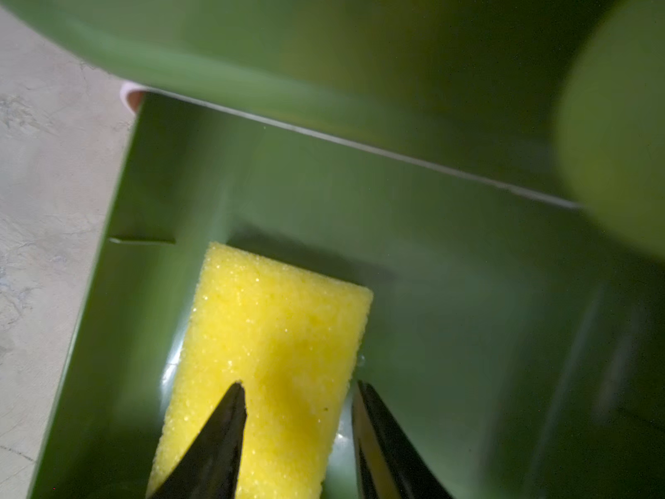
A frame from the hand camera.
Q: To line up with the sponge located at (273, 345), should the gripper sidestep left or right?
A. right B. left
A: B.
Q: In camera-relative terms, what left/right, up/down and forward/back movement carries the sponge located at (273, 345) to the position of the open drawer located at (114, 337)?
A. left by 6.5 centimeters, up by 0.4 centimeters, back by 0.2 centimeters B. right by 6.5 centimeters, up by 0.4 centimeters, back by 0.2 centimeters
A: A.
